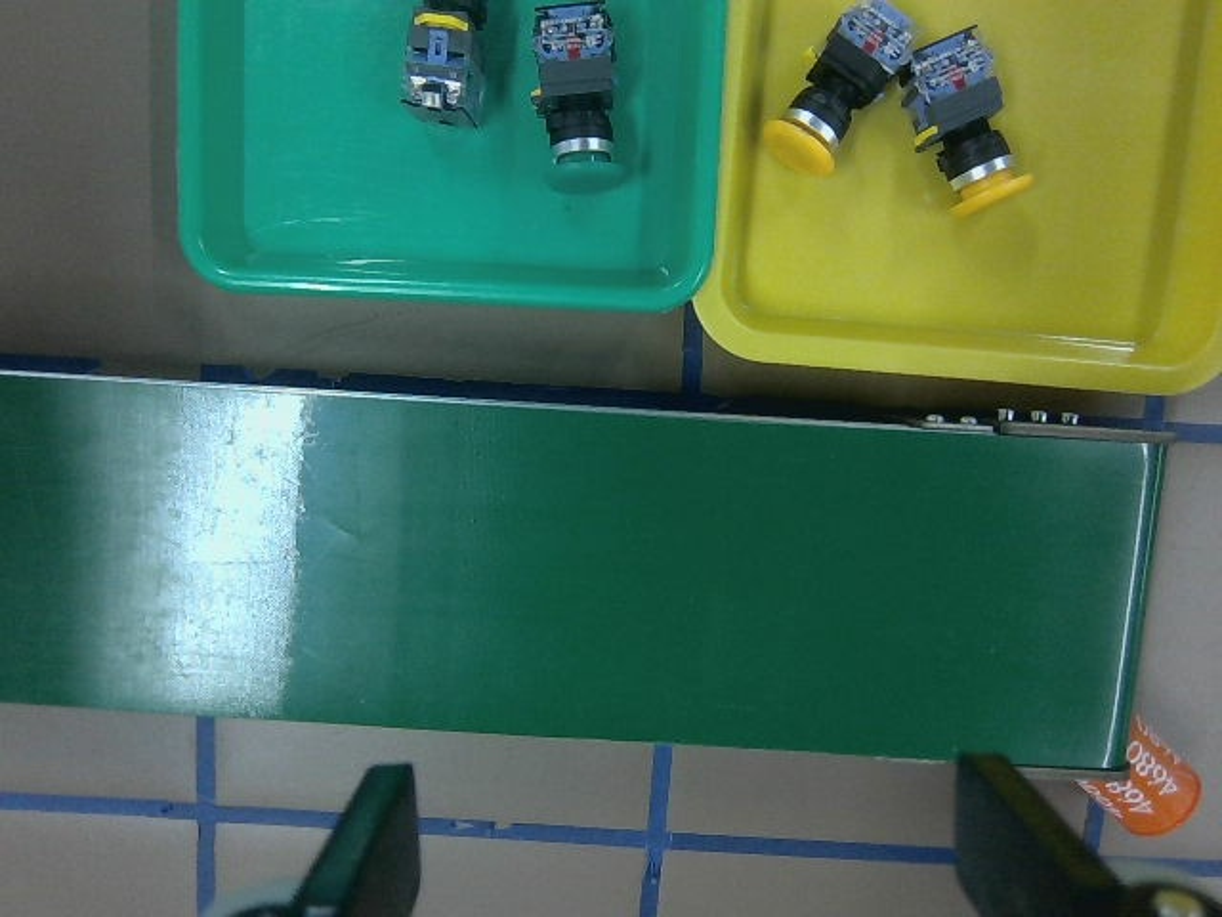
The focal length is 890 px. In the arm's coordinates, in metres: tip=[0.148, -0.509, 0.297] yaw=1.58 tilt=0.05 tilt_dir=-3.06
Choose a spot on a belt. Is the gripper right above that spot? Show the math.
Belt: pixel (571, 575)
Where the gripper would land: (646, 557)
Gap right in the picture: about -0.032 m
Gap up in the picture: about -0.008 m
Picture right, in the arm's axes = (cos(yaw), sin(yaw)) = (cos(1.58), sin(1.58)) = (-0.009, 1.000)
Picture up, in the arm's axes = (-sin(yaw), cos(yaw)) = (-1.000, -0.009)
Move = gap right * picture right + gap up * picture up = -0.032 * (-0.009, 1.000) + (-0.008) * (-1.000, -0.009) = (0.008, -0.032) m
Goal = tip + move = (0.148, -0.509) + (0.008, -0.032) = (0.156, -0.541) m
Length of the move = sqrt(0.008^2 + (-0.032)^2) = 0.033 m
Lined up (within 0.02 m)? 0.033 >= 0.02, so no
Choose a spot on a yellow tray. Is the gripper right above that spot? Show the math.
Yellow tray: pixel (1070, 287)
Where the gripper would land: (646, 557)
Gap right in the picture: about 0.214 m
Gap up in the picture: about 0.120 m
Picture right, in the arm's axes = (cos(yaw), sin(yaw)) = (cos(1.58), sin(1.58)) = (-0.009, 1.000)
Picture up, in the arm's axes = (-sin(yaw), cos(yaw)) = (-1.000, -0.009)
Move = gap right * picture right + gap up * picture up = 0.214 * (-0.009, 1.000) + 0.120 * (-1.000, -0.009) = (-0.122, 0.213) m
Goal = tip + move = (0.148, -0.509) + (-0.122, 0.213) = (0.026, -0.296) m
Length of the move = sqrt((-0.122)^2 + 0.213^2) = 0.245 m
Lined up (within 0.02 m)? 0.245 >= 0.02, so no
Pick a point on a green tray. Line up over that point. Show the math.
Green tray: pixel (289, 232)
Where the gripper would land: (646, 557)
Gap right in the picture: about -0.169 m
Gap up in the picture: about 0.154 m
Picture right, in the arm's axes = (cos(yaw), sin(yaw)) = (cos(1.58), sin(1.58)) = (-0.009, 1.000)
Picture up, in the arm's axes = (-sin(yaw), cos(yaw)) = (-1.000, -0.009)
Move = gap right * picture right + gap up * picture up = -0.169 * (-0.009, 1.000) + 0.154 * (-1.000, -0.009) = (-0.152, -0.170) m
Goal = tip + move = (0.148, -0.509) + (-0.152, -0.170) = (-0.004, -0.679) m
Length of the move = sqrt((-0.152)^2 + (-0.170)^2) = 0.228 m
Lined up before the move (within 0.02 m)? 0.228 >= 0.02, so no
